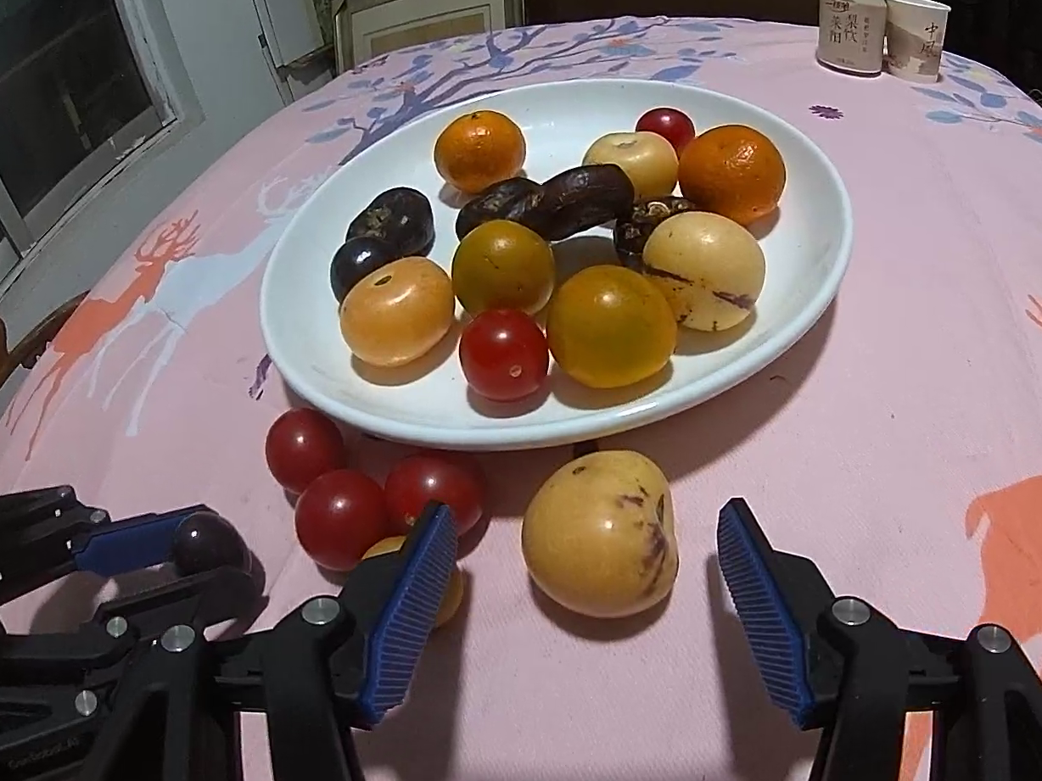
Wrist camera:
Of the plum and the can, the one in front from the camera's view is the plum.
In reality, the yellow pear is 3.6 centimetres wide.
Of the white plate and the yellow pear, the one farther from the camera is the white plate.
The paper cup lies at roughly 33.5 centimetres from the camera.
